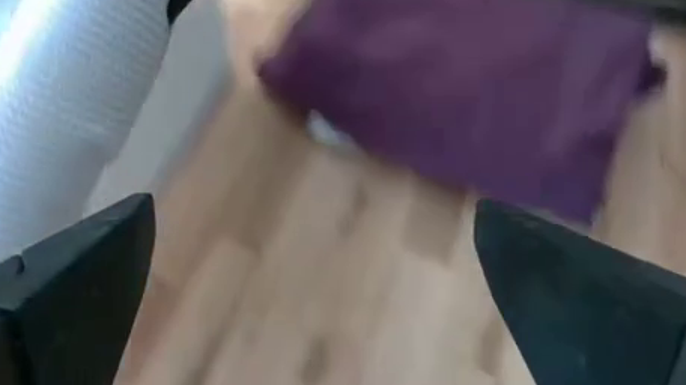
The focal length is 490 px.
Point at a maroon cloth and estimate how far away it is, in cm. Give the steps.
Position in the image: (477, 74)
Edges: (290, 32), (625, 121)
Apparent size = √((625 - 290)² + (121 - 32)²) = 347 px
Real size ≈ 27.4 cm
Distance = focal length · real size / apparent size = 490 · 27.4 / 347 = 38.7 cm
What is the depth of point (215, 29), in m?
0.468
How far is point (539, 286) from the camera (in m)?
0.085
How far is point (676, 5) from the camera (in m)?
0.464
